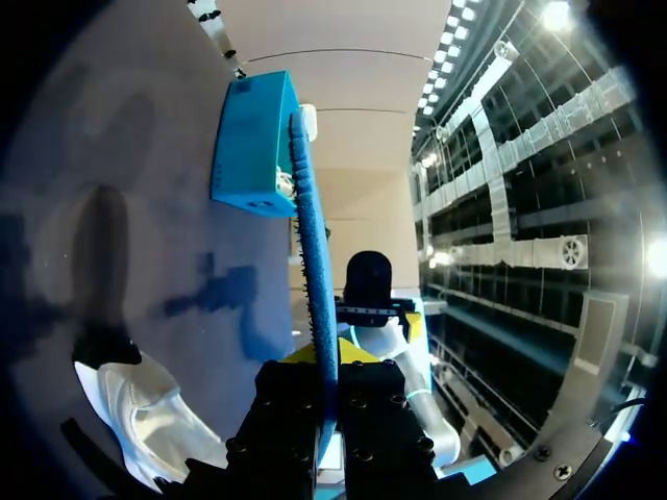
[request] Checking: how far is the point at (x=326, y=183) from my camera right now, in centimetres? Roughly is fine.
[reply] Looks like 264 centimetres.
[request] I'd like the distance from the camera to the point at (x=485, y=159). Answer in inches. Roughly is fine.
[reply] Looks like 150 inches.
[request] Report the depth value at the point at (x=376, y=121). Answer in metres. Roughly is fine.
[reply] 2.11 metres from the camera.
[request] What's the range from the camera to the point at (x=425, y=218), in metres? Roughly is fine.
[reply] Roughly 6.58 metres from the viewpoint.
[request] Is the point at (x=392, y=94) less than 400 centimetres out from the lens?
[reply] Yes.
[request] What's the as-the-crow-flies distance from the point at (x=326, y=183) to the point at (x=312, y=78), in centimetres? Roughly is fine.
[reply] I'd say 132 centimetres.
